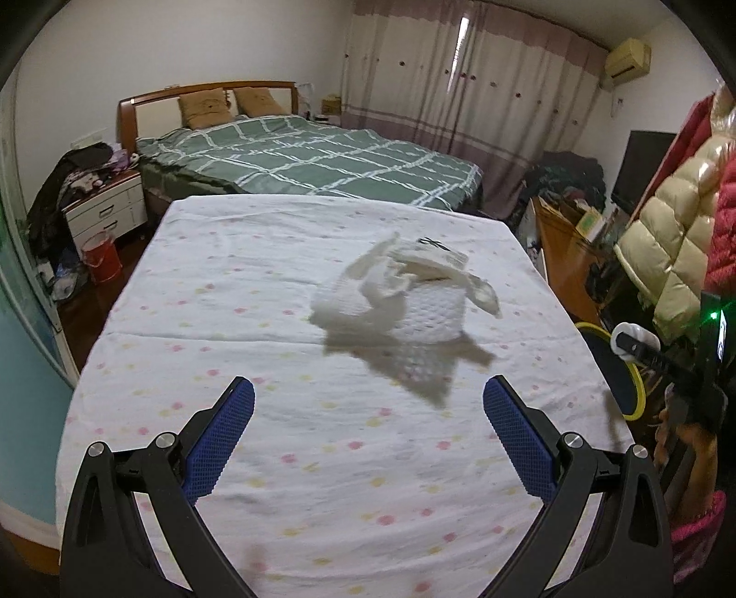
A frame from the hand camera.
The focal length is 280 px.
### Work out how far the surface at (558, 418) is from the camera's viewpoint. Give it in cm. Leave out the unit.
22.4

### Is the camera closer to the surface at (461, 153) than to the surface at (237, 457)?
No.

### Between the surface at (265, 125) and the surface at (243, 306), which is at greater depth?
surface at (265, 125)

